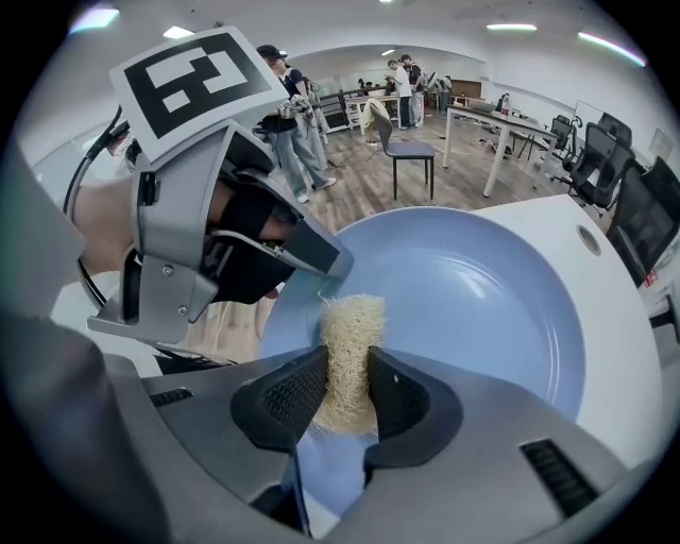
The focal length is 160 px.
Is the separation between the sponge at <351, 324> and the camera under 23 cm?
Yes

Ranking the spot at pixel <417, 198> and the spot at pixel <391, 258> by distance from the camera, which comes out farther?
The spot at pixel <417, 198>

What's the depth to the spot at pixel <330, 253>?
Roughly 11 cm

